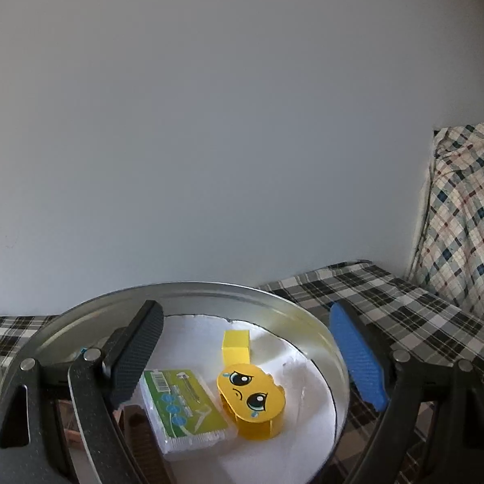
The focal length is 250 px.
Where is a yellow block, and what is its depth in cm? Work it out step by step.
Position in the image: (237, 340)
Edge pixels: (221, 348), (249, 347)
Size in the image = sqrt((249 - 221)^2 + (348 - 347)^2) = 28 px
Actual size ≈ 2.4 cm
Distance from the camera = focal length * actual size / size in the image = 250 * 2.4 / 28 = 21.4 cm
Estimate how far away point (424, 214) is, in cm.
47.5
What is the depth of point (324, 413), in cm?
14.3
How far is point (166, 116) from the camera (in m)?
0.288
